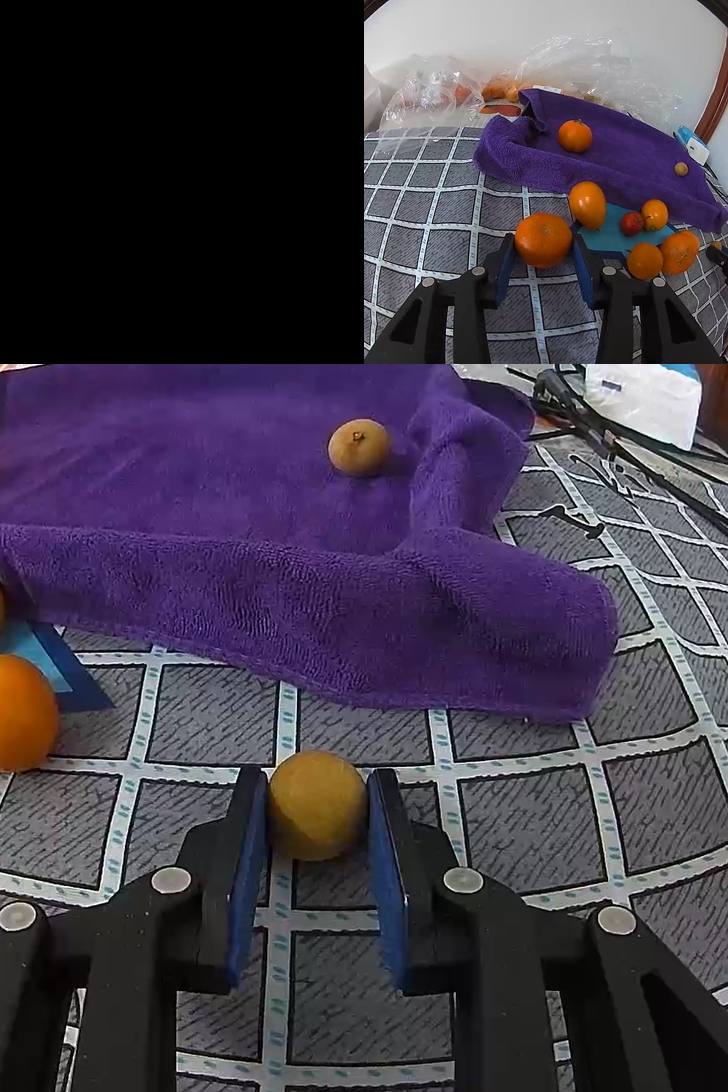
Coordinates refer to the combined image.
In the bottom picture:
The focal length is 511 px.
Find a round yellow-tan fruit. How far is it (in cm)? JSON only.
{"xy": [317, 815], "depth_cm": 10.4}
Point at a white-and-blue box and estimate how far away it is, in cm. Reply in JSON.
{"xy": [643, 389], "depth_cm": 26.7}
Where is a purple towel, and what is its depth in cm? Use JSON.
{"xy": [225, 521], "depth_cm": 19.7}
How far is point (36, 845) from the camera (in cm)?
11.5
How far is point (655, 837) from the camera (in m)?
0.108
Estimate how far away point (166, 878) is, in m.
0.075
